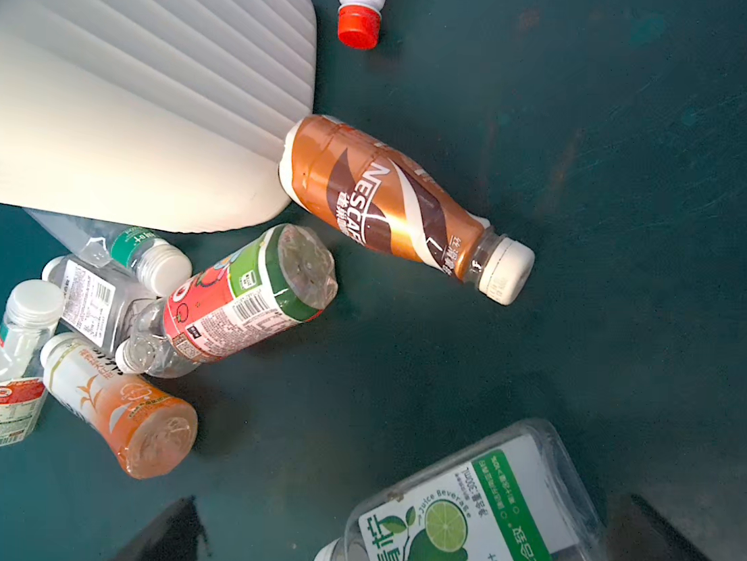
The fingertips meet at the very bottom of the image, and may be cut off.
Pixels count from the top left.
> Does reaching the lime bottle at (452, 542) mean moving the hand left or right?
Right, I think.
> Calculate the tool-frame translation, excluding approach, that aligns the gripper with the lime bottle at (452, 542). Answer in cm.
It's 3.0 centimetres right and 12.5 centimetres down in the gripper's frame.
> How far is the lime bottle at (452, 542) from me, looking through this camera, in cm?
About 22.1 centimetres from the camera.
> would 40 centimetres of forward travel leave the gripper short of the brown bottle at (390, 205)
no
